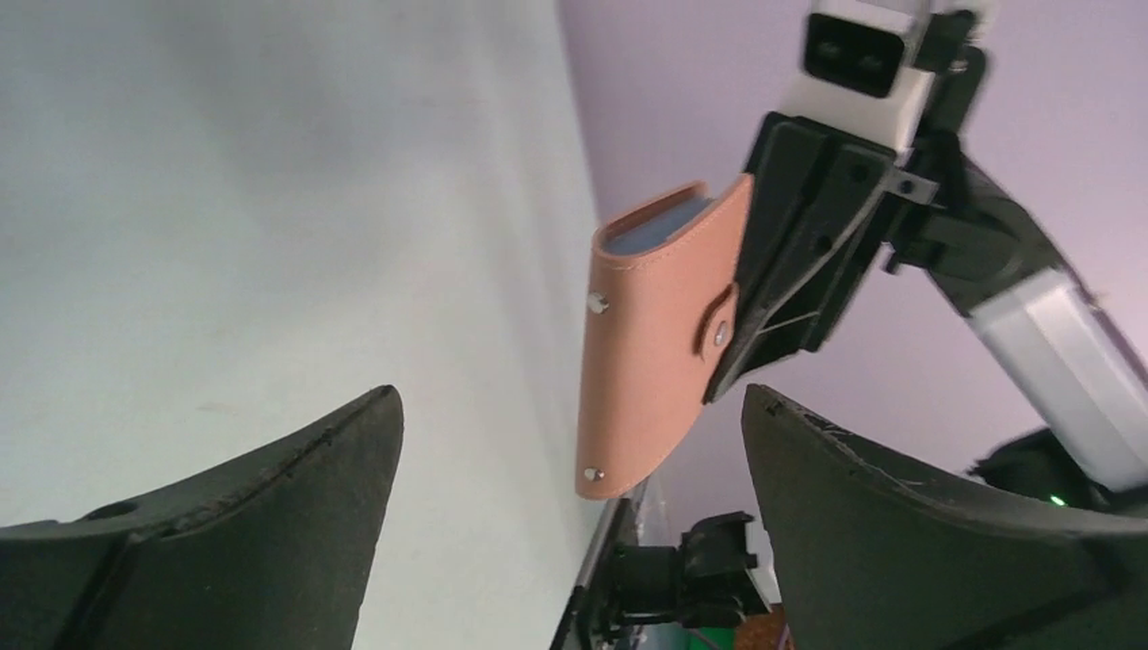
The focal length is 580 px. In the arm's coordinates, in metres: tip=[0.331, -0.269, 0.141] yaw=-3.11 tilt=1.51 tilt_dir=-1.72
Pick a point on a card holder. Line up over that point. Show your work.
Card holder: pixel (664, 251)
Going straight down, the gripper lands at: (187, 448)
Gap right in the image: about 0.002 m
Gap up in the image: about 0.041 m
Image right, in the arm's axes = (cos(yaw), sin(yaw)) = (cos(-3.11), sin(-3.11)) = (-1.000, -0.032)
Image up, in the arm's axes = (-sin(yaw), cos(yaw)) = (0.032, -1.000)
Move = gap right * image right + gap up * image up = 0.002 * (-1.000, -0.032) + 0.041 * (0.032, -1.000) = (-0.001, -0.041) m
Target = tip + move = (0.331, -0.269) + (-0.001, -0.041) = (0.330, -0.310) m
Distance to move = sqrt((-0.001)^2 + (-0.041)^2) = 0.041 m
Lined up before moving (within 0.02 m)? 0.041 >= 0.02, so no
